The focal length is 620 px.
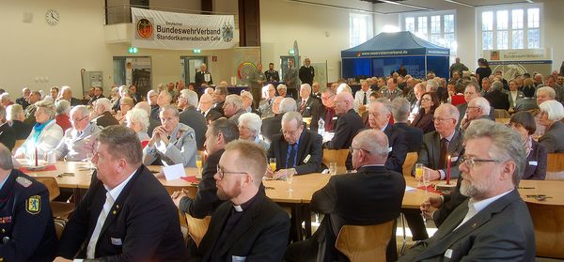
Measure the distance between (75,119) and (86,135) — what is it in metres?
0.22

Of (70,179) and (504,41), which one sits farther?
(504,41)

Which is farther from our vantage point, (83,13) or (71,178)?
(83,13)

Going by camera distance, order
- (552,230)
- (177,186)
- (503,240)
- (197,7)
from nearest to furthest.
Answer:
(503,240)
(552,230)
(177,186)
(197,7)

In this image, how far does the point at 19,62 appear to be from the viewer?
16.2m

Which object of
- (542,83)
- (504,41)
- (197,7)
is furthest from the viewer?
(504,41)

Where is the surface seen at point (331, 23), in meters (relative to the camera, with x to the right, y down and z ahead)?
(2.16, -4.73, 27.05)

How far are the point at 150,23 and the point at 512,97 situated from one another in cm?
977

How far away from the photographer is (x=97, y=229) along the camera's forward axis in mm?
3264

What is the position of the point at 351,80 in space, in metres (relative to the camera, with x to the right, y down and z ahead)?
(2.63, -1.93, 23.52)

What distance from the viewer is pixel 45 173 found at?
19.4 ft

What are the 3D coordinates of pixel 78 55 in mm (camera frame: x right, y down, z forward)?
(-5776, -2134, 17547)

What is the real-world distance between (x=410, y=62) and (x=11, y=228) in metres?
21.3

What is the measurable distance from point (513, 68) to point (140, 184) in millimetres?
22980

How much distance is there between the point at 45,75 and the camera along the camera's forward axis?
55.3 feet

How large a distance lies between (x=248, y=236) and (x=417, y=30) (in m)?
28.4

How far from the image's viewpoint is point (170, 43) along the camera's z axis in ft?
58.9

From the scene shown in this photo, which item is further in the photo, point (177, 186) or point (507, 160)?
point (177, 186)

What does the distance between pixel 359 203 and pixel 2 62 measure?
47.3ft

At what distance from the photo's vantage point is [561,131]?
607 centimetres

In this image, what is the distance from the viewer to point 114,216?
3084 millimetres

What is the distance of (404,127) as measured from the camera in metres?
6.44

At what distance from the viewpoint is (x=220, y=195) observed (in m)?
3.06
